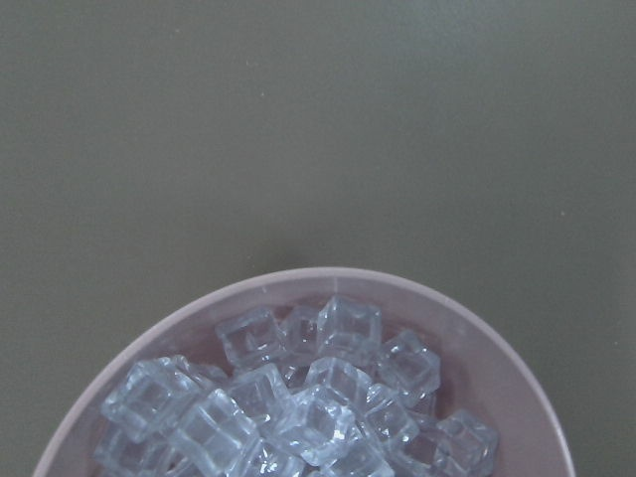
> What's the depth of the surface at (320,148) in this frame? (in inches) Reply in plain English.
The camera is separated from the surface at (320,148) by 10.8 inches.
> Which is the closer of the two, the surface at (510,415) or the surface at (568,201)? Reply in plain English.
Comparing the surface at (510,415) with the surface at (568,201), the nearer to the camera is the surface at (510,415).
> depth of the surface at (480,102)
(in inches) Reply in plain English.
The image puts the surface at (480,102) at a depth of 11.9 inches.
> What's the camera depth reading for the surface at (11,81)? (in inches) Reply in plain English.
The depth of the surface at (11,81) is 9.4 inches.
